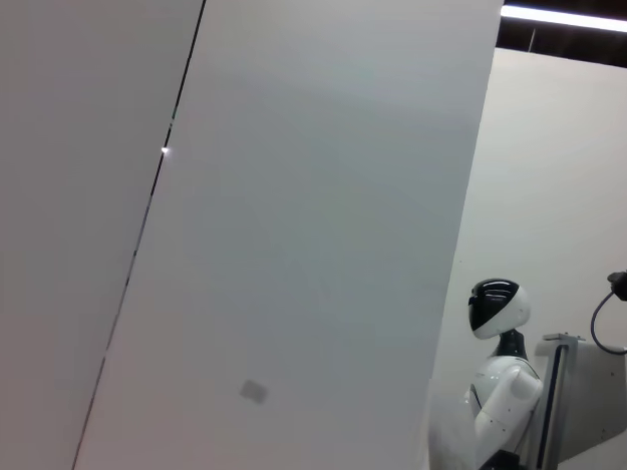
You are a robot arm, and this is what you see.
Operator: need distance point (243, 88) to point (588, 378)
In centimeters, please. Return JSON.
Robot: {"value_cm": 151.9}
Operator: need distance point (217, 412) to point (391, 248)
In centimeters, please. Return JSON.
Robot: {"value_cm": 29.3}
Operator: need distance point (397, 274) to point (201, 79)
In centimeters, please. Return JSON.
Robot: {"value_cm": 38.2}
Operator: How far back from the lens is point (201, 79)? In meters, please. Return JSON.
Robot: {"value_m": 0.849}
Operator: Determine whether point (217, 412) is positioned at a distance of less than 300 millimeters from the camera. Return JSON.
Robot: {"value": false}
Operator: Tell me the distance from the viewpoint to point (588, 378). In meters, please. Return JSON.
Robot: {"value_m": 1.868}
